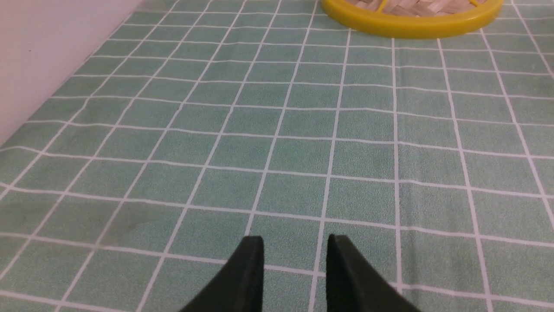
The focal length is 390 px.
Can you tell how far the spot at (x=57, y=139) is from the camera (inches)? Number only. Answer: 14.3
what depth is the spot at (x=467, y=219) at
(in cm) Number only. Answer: 27.0
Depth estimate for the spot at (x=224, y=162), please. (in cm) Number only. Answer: 32.8
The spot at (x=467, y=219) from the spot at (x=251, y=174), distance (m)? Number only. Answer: 0.161
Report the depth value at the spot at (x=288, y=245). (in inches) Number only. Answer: 10.4
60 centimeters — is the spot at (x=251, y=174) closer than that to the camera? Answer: yep
